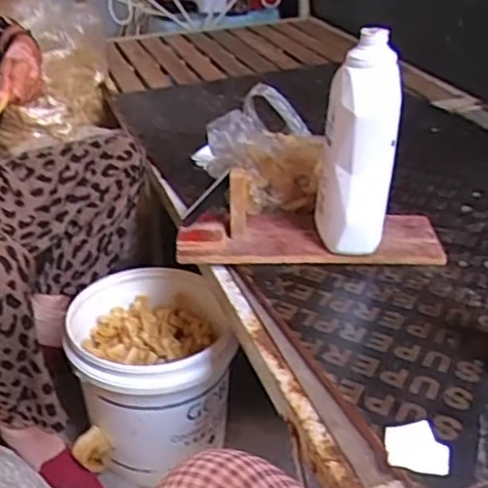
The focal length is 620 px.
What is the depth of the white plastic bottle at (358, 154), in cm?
80.5
